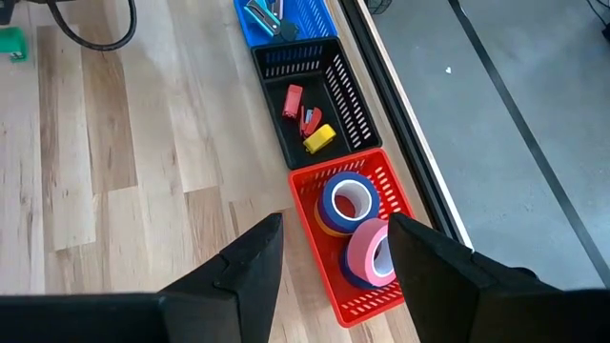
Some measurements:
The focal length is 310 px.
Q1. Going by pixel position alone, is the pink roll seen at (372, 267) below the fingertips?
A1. Yes.

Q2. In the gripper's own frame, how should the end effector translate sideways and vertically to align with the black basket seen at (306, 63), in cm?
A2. In the end effector's frame, pointing the fingers straight at the black basket seen at (306, 63) calls for a shift of 1.5 centimeters left and 4.7 centimeters up.

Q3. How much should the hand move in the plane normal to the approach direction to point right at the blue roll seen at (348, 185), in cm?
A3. Aligning the claw with the blue roll seen at (348, 185) in the gripper's own frame takes 3.1 centimeters right and 7.4 centimeters down.

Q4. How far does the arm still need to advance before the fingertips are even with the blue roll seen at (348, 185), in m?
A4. About 0.207 meters along the axis.

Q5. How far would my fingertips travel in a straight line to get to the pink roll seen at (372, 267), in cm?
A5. Estimated at 19.6 centimeters.

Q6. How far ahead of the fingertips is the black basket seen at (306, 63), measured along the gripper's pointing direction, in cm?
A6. The black basket seen at (306, 63) is 33.2 centimeters ahead.

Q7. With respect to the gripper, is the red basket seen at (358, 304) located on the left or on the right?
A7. Right.

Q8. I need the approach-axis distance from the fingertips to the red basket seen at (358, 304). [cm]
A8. I'd say 14.7 centimeters.

